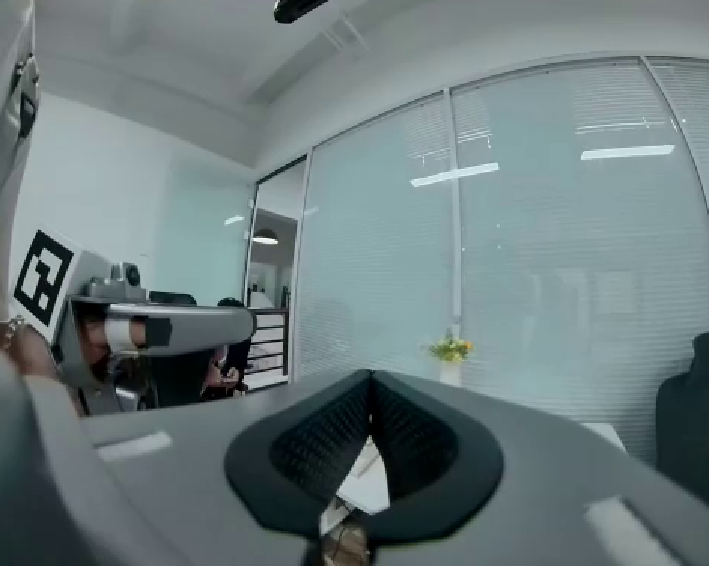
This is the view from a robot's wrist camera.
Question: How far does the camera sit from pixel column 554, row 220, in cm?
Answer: 65.0cm

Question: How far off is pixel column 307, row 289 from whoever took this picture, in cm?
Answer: 151.1cm

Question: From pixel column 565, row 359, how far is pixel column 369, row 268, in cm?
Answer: 95.7cm

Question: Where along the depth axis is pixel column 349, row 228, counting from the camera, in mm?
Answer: 1310mm

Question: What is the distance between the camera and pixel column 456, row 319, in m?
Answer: 0.874m

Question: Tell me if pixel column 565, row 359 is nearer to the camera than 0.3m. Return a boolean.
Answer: false

